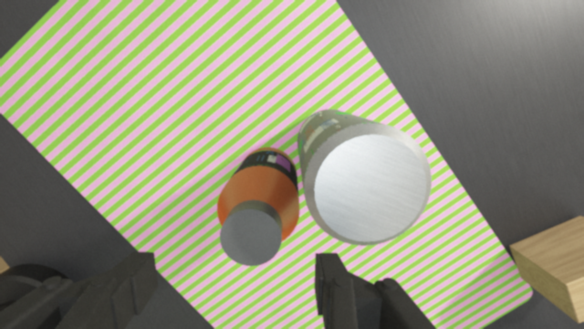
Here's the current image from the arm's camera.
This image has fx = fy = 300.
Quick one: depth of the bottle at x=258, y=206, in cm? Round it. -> 14 cm.
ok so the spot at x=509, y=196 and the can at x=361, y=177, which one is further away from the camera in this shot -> The spot at x=509, y=196.
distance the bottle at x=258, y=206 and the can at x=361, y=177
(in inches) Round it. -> 2 in.
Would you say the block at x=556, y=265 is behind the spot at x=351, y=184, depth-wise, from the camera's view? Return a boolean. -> True
